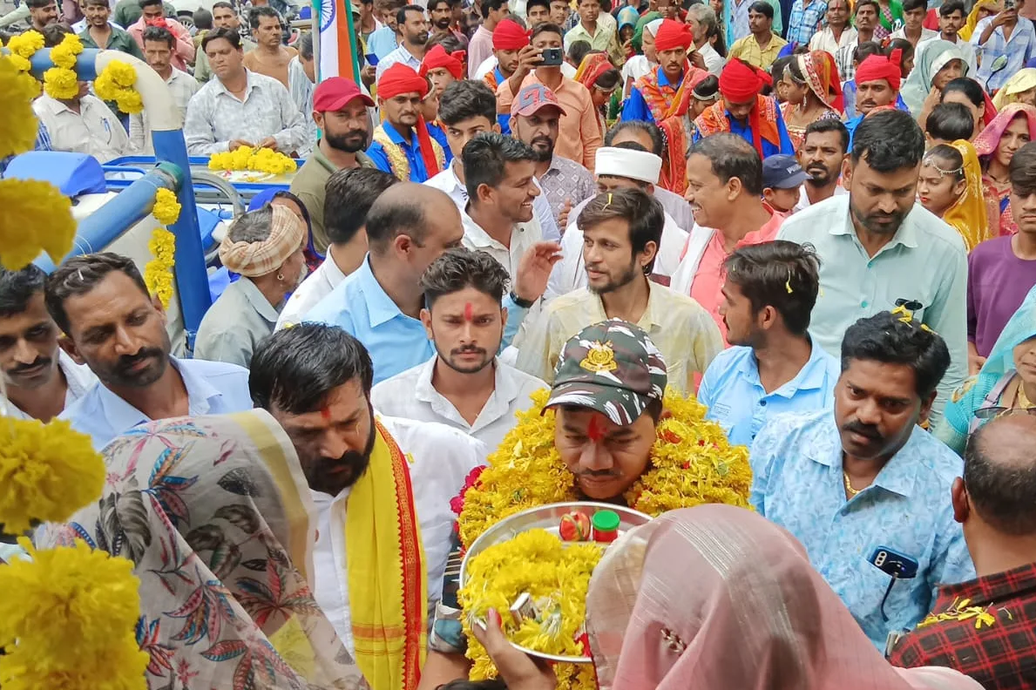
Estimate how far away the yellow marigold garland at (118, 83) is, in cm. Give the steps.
Endpoints: (120, 60), (120, 111)
Actual size ≈ 24.1 cm
Size in pixels = 111 - 60 = 51 px
Focal length ≈ 1190 px
Distance = focal length · actual size / size in pixels = 1190 · 24.1 / 51 = 562.3 cm
